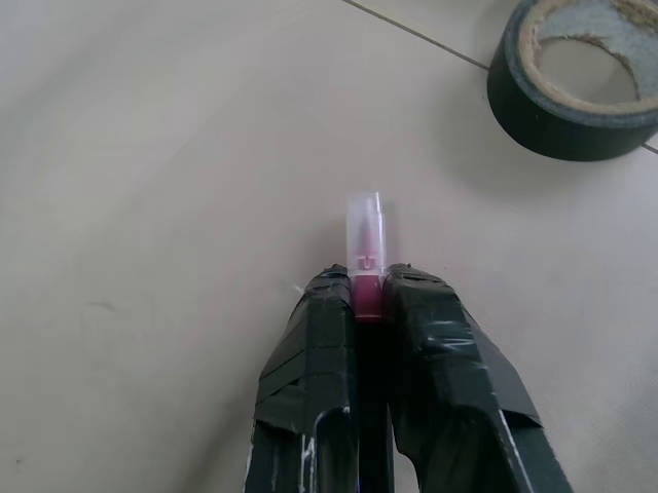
[request] How far away does point (488, 126) sit from the point where this was shot?
[reply] ~0.119 m
[request] In this picture, how far from the camera is point (398, 215)?
[reply] ~0.111 m
[request] Estimate, in the real 3D scene, the distance from point (510, 226) to point (352, 150).
[reply] ~0.049 m
[request] Distance of point (572, 336) from camera < 0.05 m? Yes or no?
[reply] no
[request] how far apart point (298, 200) and point (327, 181)
[reply] ~0.010 m
[request] Can you tell if point (352, 150) is more than 0.069 m away from the camera? Yes or no?
[reply] yes
[request] How far away from the viewer does point (298, 200) sit?
[reply] ~0.114 m
